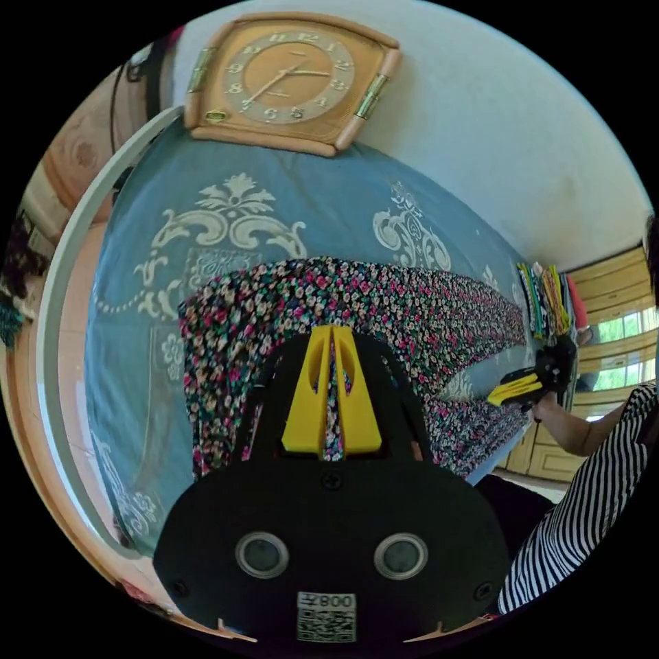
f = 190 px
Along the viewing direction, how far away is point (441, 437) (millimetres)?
403 millimetres
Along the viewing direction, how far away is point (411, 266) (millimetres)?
441 millimetres
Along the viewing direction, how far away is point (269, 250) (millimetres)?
292 millimetres
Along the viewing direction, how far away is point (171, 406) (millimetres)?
201 millimetres
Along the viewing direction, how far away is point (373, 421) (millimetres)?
70 millimetres
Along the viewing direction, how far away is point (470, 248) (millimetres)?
609 millimetres
